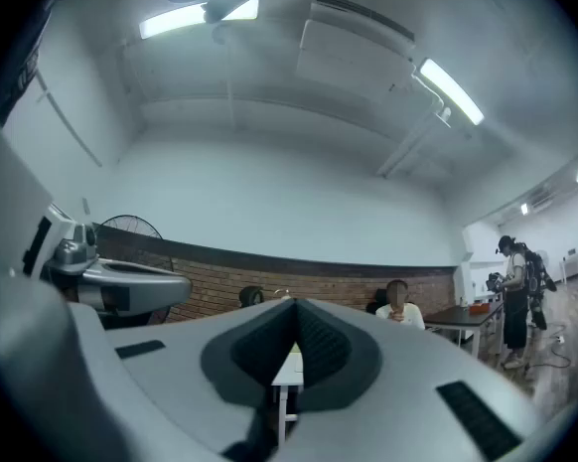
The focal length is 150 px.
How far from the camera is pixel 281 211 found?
4.912ft

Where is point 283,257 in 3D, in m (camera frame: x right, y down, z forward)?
(-0.050, 0.244, 1.348)

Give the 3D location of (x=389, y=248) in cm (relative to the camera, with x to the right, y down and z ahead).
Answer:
(121.7, 22.8, 158.3)

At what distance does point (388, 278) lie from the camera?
5.217ft

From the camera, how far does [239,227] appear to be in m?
1.371

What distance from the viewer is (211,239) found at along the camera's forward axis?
4.219ft

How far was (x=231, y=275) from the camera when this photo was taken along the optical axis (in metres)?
1.349

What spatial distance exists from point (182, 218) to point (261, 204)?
0.800m

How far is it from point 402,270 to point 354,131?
6.657 ft

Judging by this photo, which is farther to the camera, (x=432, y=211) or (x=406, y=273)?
(x=432, y=211)

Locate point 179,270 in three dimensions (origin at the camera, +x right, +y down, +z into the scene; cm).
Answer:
(-106.3, 38.9, 126.6)

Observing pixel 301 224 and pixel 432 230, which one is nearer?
pixel 301 224

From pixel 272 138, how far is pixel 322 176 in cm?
86.6

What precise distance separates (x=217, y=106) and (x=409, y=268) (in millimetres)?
3379

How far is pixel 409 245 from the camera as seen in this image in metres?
1.657

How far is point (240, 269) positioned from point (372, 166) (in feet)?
7.675

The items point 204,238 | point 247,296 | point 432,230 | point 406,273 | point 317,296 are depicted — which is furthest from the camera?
point 432,230

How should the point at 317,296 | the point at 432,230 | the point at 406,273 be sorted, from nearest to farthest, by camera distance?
the point at 317,296, the point at 406,273, the point at 432,230

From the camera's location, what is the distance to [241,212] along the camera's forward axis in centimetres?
142.3

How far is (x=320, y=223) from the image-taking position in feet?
5.017

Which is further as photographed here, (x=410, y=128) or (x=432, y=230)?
(x=432, y=230)

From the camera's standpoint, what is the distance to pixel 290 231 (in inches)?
56.80

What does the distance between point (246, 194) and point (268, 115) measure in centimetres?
112.3
